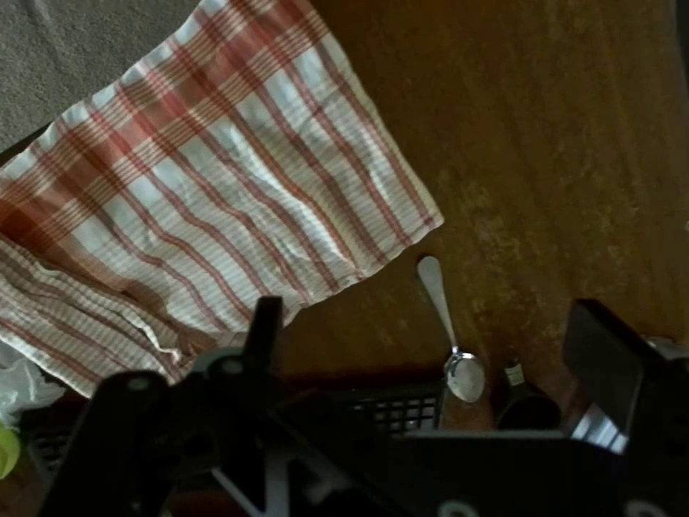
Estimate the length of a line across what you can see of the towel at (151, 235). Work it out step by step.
True span ≈ 39.0 cm
Edges: (4, 342), (361, 84)
Apparent span = √((361 − 4)² + (342 − 84)²) = 440 px
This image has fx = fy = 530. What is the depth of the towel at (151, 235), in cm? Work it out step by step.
Distance from the camera = focal length × true span / apparent span = 530 × 39.0 / 440 = 47.0 cm
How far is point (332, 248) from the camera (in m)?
0.473
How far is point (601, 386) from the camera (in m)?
0.140
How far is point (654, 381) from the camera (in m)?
0.111
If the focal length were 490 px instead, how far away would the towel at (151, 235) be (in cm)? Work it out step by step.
Distance from the camera = focal length × true span / apparent span = 490 × 39.0 / 440 = 43.4 cm
